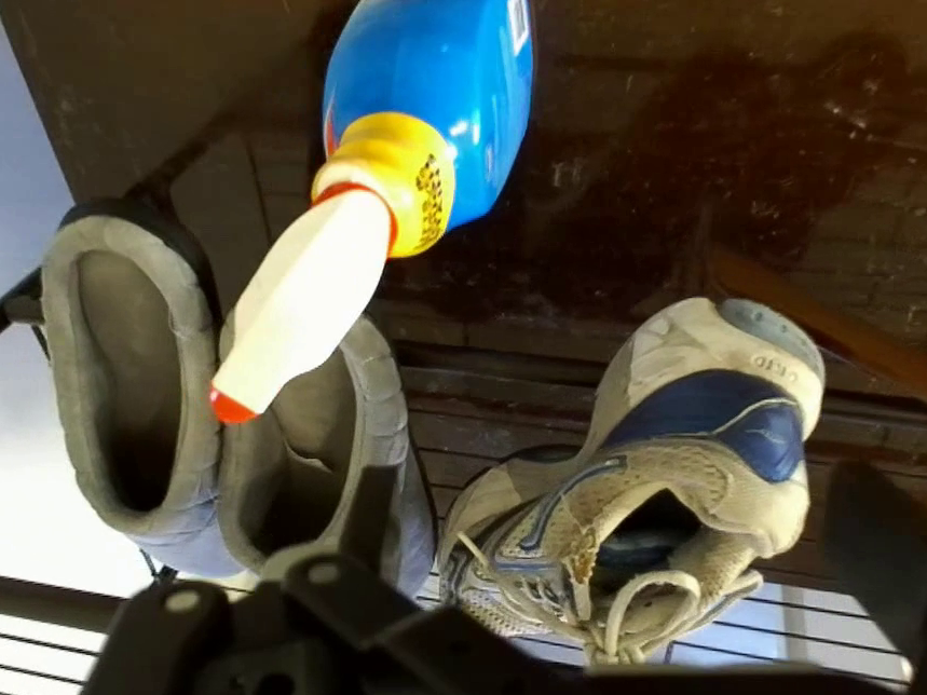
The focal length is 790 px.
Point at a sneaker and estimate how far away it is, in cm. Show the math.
Location: (608, 537)
Opposite edges: (589, 429), (743, 595)
Size in the image = √((743 - 589)² + (595 - 429)²) = 226 px
True size ≈ 10.4 cm
Distance = focal length · true size / size in the image = 790 · 10.4 / 226 = 36.4 cm
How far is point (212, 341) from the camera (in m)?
0.378
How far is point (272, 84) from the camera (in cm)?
48.8
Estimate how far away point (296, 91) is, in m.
0.487
